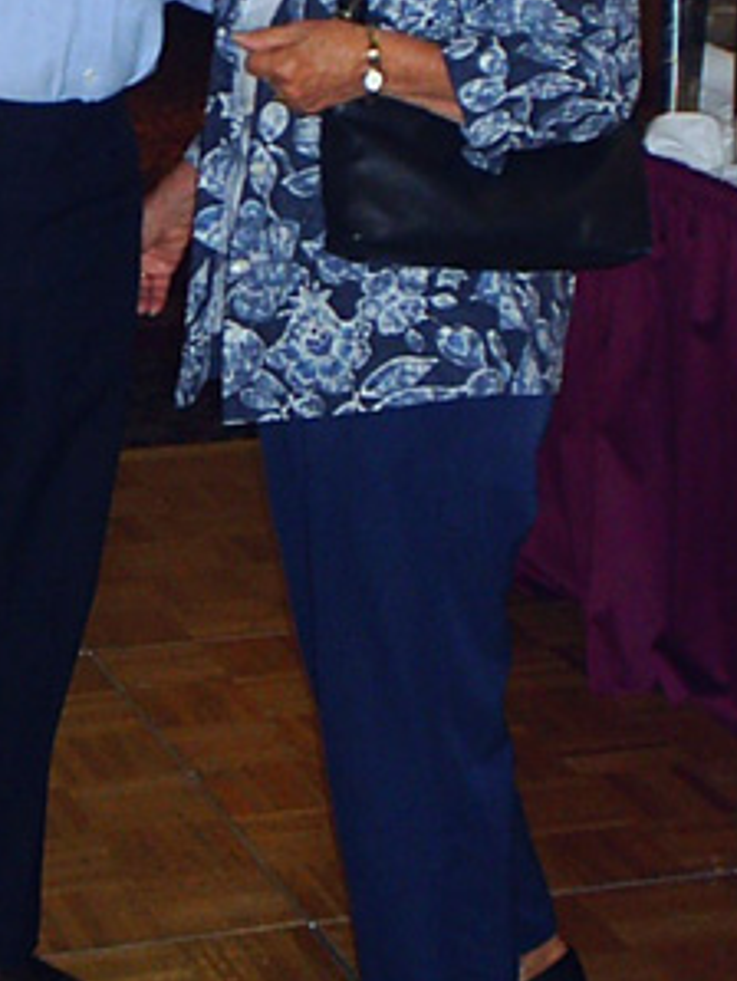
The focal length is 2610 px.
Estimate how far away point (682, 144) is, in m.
2.996
